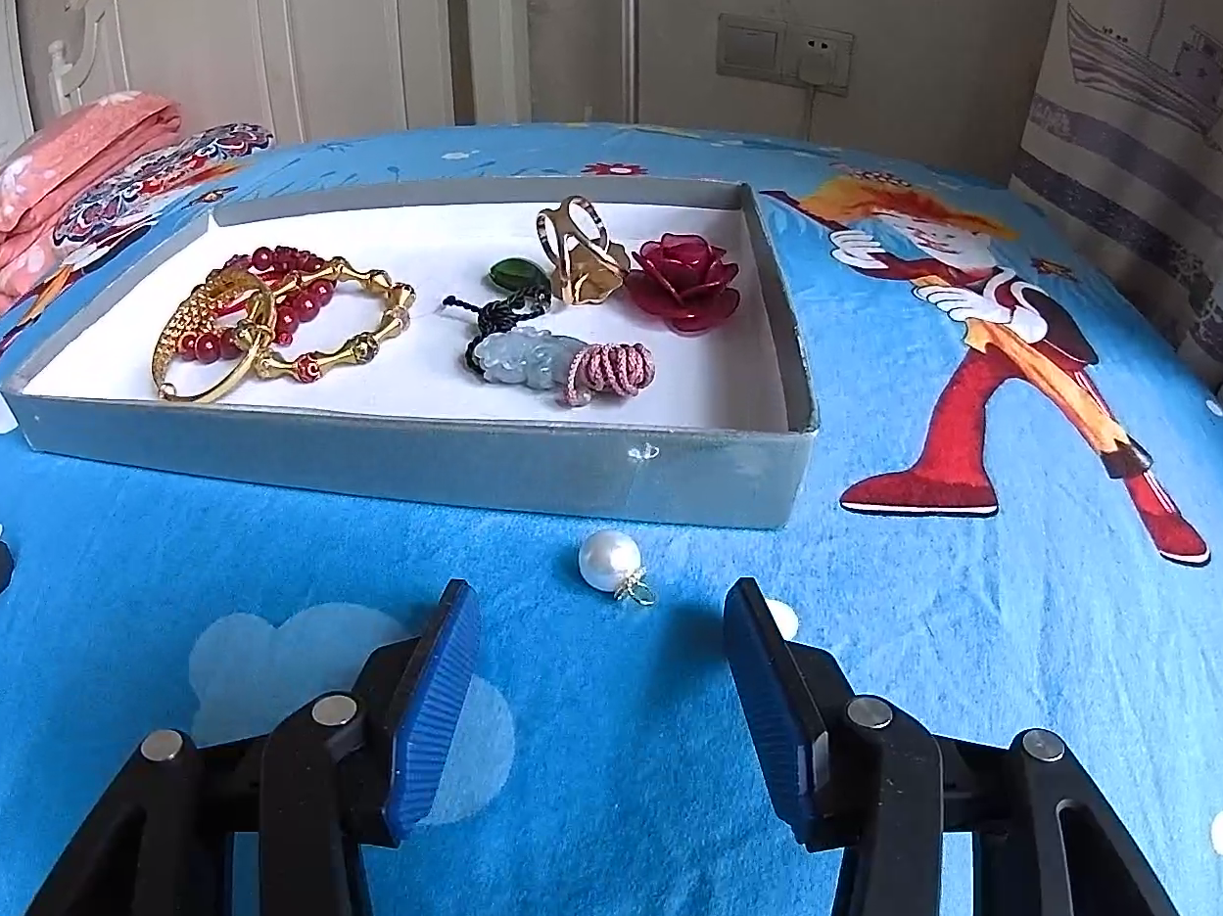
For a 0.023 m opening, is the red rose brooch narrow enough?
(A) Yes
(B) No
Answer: B
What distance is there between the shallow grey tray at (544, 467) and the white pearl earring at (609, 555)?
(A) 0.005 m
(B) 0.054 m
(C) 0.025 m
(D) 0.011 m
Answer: C
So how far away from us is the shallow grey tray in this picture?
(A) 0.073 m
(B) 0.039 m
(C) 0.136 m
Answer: C
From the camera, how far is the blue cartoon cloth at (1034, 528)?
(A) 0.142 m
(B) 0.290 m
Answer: A
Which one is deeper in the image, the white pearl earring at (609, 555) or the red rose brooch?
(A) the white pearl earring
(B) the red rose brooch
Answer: B
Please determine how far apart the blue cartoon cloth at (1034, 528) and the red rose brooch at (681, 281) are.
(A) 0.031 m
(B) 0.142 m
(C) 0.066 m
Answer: B
